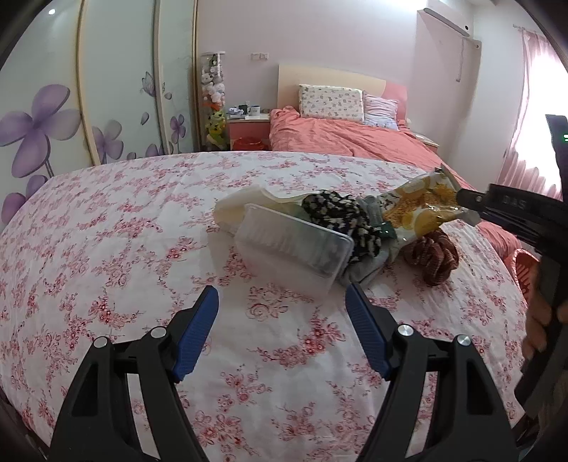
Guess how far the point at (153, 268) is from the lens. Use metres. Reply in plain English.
Around 0.205 metres.
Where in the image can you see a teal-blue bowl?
I don't see the teal-blue bowl anywhere in the frame.
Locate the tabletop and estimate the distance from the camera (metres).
(106, 220), 0.258 metres
